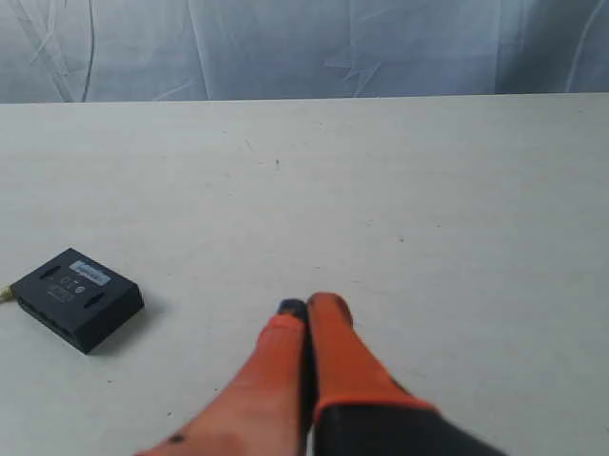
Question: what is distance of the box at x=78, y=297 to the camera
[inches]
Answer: About 13.4 inches

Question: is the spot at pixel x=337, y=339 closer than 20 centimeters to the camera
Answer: Yes

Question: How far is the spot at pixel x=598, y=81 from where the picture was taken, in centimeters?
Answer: About 72.5 centimeters

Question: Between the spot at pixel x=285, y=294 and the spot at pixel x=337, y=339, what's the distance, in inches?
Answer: About 10.9 inches

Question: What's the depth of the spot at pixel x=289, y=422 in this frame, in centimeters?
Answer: About 6.7 centimeters

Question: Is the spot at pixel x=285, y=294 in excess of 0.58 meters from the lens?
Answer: No

